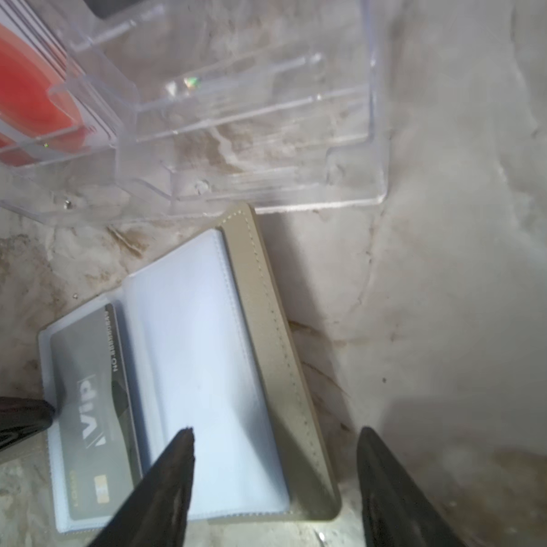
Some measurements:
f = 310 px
**Question:** The gripper needs to line up with the black VIP credit card at (95, 418); what side-to-side move does that take?
**Answer:** The arm's lateral step to align the jaws with the black VIP credit card at (95, 418) is 0.08 meters left.

**Question:** How far forward of the tool tip is the black VIP credit card at (95, 418), along the tool axis?
**Answer:** The approach depth from the fingertips to the black VIP credit card at (95, 418) is about 0.04 meters.

